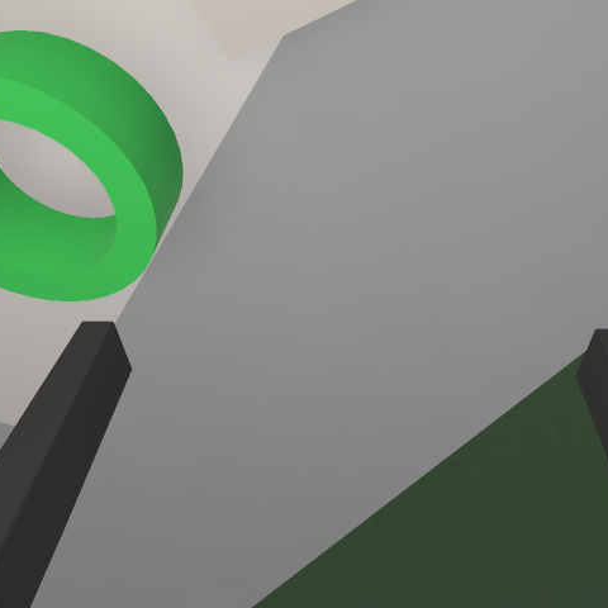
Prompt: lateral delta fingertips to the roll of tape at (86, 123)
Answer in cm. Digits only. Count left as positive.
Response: +10.2

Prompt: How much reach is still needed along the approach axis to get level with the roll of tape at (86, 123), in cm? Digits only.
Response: 11.7

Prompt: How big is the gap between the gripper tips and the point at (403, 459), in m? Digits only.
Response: 0.356

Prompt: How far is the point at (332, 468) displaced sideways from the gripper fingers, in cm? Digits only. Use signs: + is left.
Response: +2.2

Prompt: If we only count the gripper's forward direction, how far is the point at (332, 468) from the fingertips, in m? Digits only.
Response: 0.171

